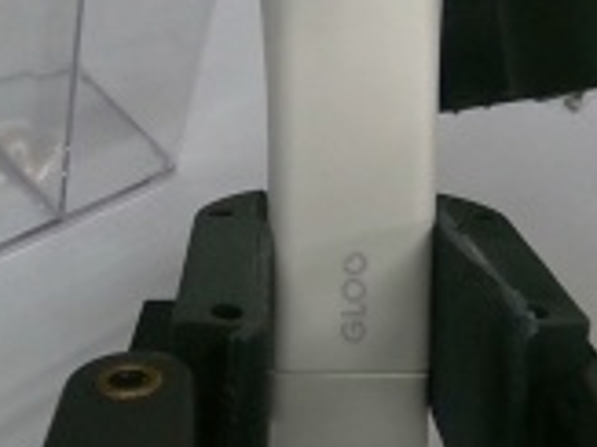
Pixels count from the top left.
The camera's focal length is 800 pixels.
> Does the camera see the spot at column 565, row 397 at a greater distance than the spot at column 573, row 181?
A. Yes
B. No
B
> Find the depth of the spot at column 448, row 16.
A. 79 mm
B. 132 mm
B
> Find the distance between the spot at column 573, row 78 and the spot at column 514, row 269.
21 mm
> Straight-line distance, the spot at column 448, row 16 to the spot at column 349, row 272?
A. 59 mm
B. 206 mm
C. 31 mm
D. 110 mm
A
